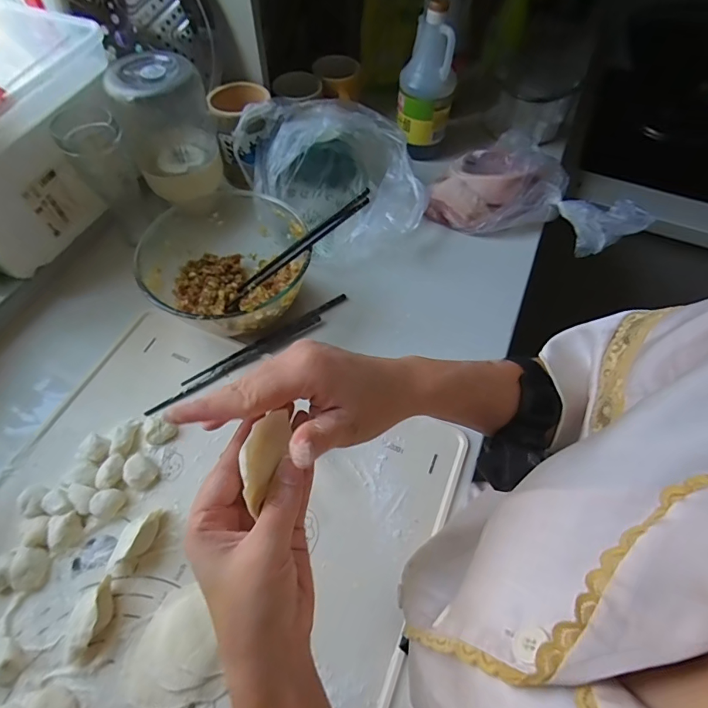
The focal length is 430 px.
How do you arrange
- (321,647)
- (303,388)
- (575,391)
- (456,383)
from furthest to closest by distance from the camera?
1. (321,647)
2. (575,391)
3. (456,383)
4. (303,388)

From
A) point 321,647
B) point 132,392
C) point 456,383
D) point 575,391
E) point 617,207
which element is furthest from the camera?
point 617,207

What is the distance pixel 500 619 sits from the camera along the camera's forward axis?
0.19 meters

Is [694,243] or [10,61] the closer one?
[10,61]

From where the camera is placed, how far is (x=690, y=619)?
14.7cm

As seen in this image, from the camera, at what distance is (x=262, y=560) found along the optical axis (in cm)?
22.4

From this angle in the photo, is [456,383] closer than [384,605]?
Yes

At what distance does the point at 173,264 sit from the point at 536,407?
0.46 m

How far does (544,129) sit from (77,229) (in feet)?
2.52

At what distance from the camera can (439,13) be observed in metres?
0.60

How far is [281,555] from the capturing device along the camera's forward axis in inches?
8.98

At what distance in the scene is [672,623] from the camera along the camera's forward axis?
0.15 m

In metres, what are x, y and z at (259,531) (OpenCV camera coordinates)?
(-0.051, 0.097, 0.236)

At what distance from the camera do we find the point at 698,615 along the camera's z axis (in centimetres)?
14.6

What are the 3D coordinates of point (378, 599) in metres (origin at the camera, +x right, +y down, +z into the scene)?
(0.023, 0.232, 0.408)

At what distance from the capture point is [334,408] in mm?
255

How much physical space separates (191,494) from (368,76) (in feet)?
2.61

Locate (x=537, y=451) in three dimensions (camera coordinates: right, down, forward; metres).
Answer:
(0.137, 0.073, 0.325)

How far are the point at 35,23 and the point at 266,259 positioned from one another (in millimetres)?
409

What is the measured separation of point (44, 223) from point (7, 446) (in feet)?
0.90

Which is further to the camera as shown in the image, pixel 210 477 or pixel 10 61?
pixel 10 61

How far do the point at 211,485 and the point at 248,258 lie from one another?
16.62 inches

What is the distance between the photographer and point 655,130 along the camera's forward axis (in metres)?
0.93
